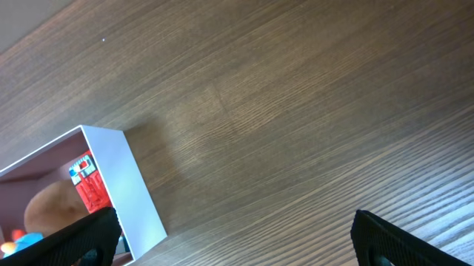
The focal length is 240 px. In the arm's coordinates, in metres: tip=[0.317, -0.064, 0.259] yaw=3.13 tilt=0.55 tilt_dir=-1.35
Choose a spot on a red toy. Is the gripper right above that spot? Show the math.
Red toy: pixel (84, 174)
Where the gripper would land: (260, 173)
Offset right in the picture: about -0.243 m
Offset up in the picture: about -0.001 m
Picture right, in the arm's axes = (cos(yaw), sin(yaw)) = (cos(3.13), sin(3.13)) = (-1.000, 0.012)
Picture up, in the arm's axes = (-sin(yaw), cos(yaw)) = (-0.012, -1.000)
Move = offset right * picture right + offset up * picture up = -0.243 * (-1.000, 0.012) + (-0.001) * (-0.012, -1.000) = (0.243, -0.002) m
Goal = tip + move = (0.317, -0.064) + (0.243, -0.002) = (0.560, -0.066) m
Length of the move = sqrt(0.243^2 + (-0.002)^2) = 0.243 m
Lined up (within 0.02 m)? 0.243 >= 0.02, so no
